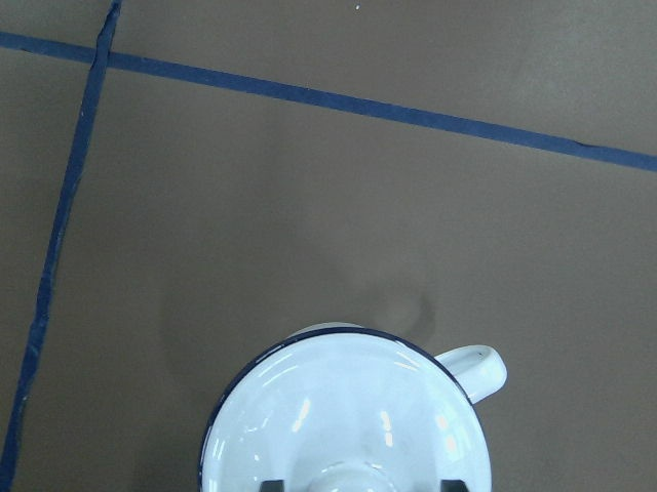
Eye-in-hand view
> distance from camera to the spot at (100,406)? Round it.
Roughly 28 centimetres.
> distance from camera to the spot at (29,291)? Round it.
Roughly 28 centimetres.
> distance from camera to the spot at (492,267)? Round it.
Roughly 29 centimetres.
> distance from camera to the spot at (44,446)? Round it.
Roughly 28 centimetres.
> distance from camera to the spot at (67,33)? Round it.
Roughly 29 centimetres.
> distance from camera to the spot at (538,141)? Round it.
Roughly 29 centimetres.
